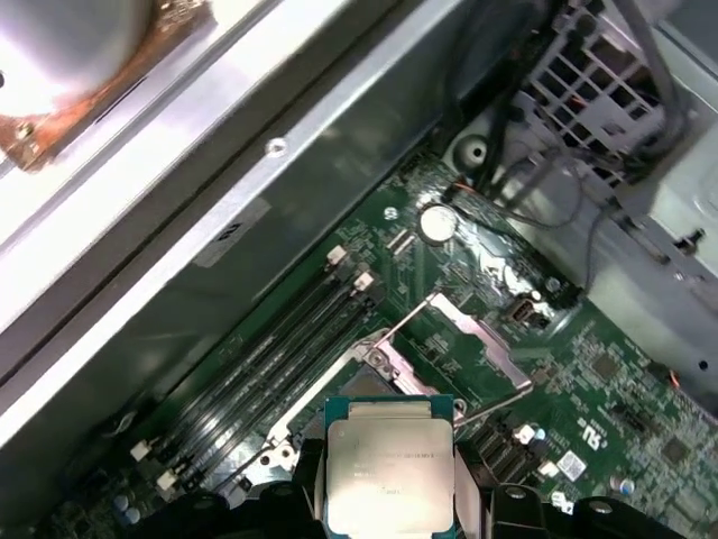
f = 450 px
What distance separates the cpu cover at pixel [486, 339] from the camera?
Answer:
24.9 centimeters
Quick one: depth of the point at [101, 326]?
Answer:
10.0 centimeters
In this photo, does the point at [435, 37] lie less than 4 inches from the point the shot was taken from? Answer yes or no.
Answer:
no
